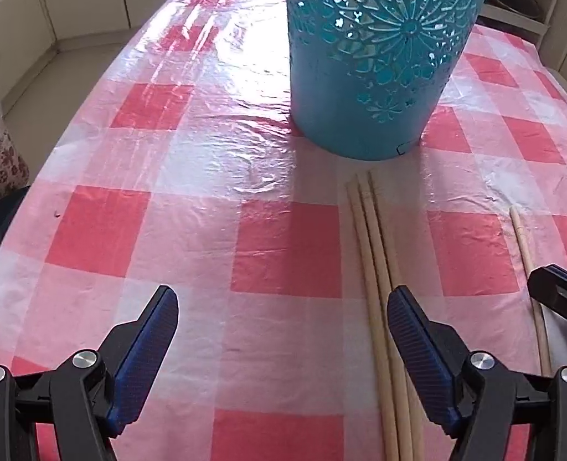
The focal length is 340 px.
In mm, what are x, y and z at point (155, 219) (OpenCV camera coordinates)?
(-72, -6, 182)

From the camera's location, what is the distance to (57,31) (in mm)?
1004

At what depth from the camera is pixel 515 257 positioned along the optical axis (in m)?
0.177

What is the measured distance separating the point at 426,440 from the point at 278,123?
212mm

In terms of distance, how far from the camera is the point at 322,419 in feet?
0.425

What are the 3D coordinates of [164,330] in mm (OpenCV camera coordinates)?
(-36, 31, 97)

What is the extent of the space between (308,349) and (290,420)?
3.4 cm

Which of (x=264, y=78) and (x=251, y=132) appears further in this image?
(x=264, y=78)

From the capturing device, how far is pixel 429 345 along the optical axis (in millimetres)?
83

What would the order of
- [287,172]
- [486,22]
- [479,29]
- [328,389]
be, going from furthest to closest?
[486,22]
[479,29]
[287,172]
[328,389]

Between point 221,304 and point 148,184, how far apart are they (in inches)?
3.54

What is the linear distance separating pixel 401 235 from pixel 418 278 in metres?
0.028

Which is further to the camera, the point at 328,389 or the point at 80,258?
the point at 80,258

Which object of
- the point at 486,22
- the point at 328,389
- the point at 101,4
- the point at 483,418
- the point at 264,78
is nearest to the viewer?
the point at 483,418

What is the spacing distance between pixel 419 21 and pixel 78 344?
0.729ft

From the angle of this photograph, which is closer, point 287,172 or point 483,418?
point 483,418

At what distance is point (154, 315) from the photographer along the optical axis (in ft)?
0.299

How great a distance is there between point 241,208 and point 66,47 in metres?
1.476

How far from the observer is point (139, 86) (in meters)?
0.248

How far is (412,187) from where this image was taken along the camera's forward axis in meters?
0.205

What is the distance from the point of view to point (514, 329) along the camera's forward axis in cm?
15.1

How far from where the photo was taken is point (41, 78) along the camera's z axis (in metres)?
1.005

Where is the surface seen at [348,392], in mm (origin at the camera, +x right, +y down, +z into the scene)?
(29, 72, 137)
